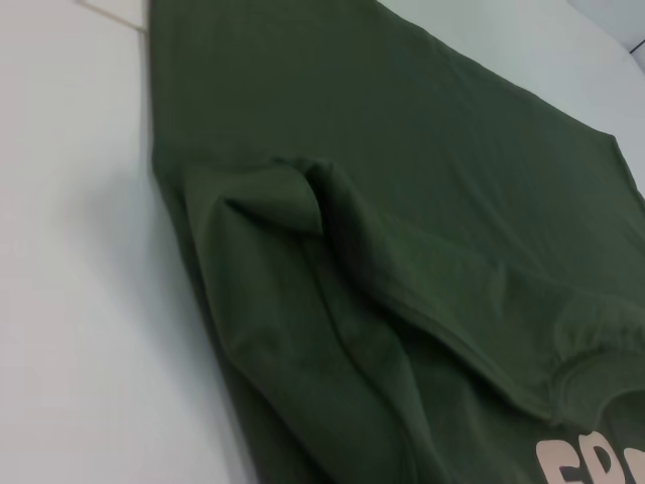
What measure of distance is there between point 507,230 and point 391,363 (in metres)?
0.192

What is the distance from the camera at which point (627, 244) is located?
0.514 m

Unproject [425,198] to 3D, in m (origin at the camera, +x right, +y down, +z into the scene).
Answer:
(0.064, -0.028, 0.360)

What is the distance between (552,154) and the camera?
53.0cm

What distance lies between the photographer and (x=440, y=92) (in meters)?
0.460

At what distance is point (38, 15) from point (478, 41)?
0.437 metres

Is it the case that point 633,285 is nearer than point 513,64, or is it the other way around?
point 633,285

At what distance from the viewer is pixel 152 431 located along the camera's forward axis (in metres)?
0.186

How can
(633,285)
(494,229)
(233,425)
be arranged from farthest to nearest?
1. (633,285)
2. (494,229)
3. (233,425)

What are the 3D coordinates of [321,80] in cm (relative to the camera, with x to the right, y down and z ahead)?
(0.4, -9.8, 36.3)

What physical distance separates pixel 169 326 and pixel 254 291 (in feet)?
0.111

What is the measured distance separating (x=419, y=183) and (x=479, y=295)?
0.076 metres

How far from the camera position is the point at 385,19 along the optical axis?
1.545ft

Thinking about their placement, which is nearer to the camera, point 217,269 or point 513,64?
point 217,269

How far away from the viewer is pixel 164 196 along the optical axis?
23.8cm

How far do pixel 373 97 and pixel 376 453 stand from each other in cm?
24.5

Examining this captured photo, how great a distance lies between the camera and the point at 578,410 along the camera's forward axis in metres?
0.326

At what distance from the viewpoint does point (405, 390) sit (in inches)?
9.40

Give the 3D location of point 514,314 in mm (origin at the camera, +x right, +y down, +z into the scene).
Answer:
(111, 38, 346)

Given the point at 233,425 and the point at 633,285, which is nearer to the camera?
the point at 233,425

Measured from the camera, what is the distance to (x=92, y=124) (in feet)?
0.786

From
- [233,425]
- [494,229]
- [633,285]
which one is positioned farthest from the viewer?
[633,285]

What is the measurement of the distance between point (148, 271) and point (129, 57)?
0.369 feet
